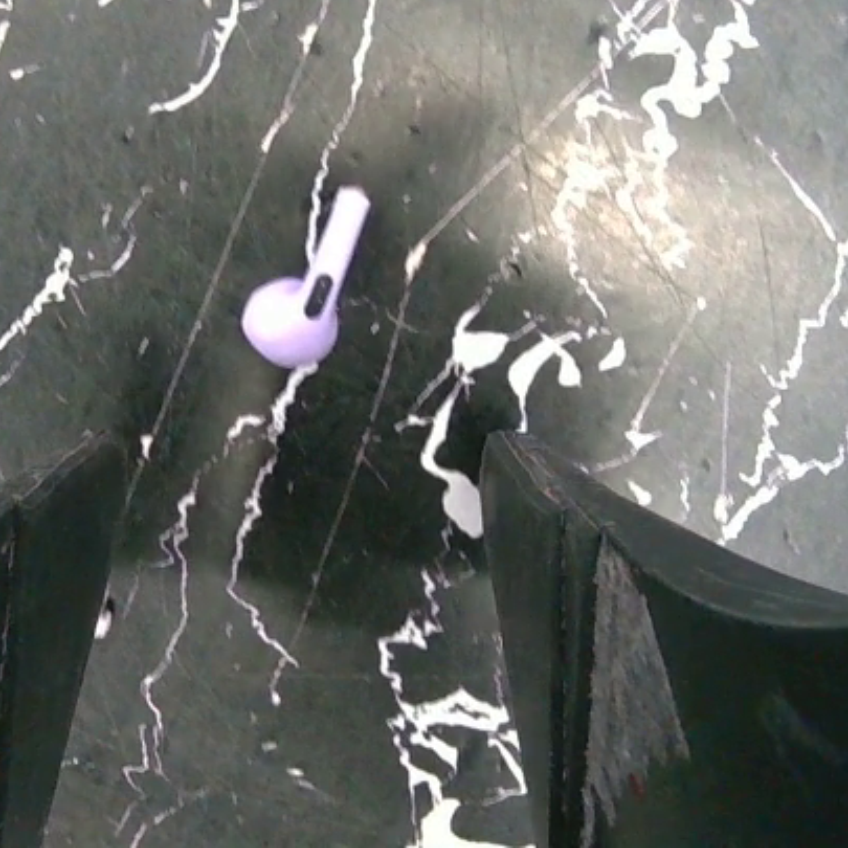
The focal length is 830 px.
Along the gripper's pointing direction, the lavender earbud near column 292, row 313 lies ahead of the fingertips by 1.3 centimetres.
